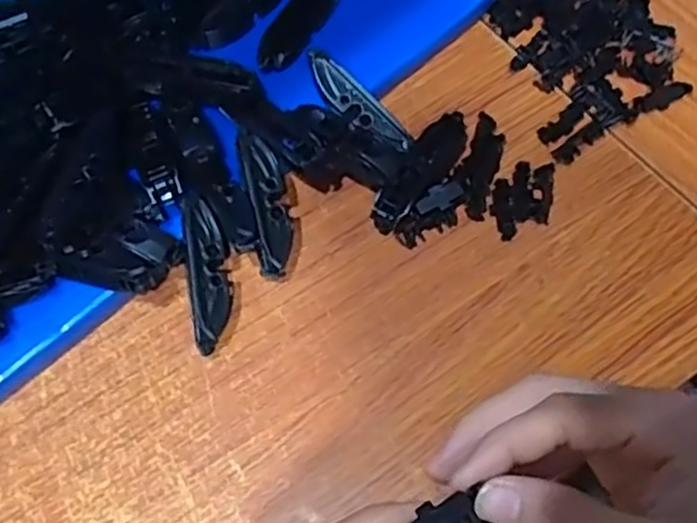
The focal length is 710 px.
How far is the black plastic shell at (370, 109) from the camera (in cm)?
39.0
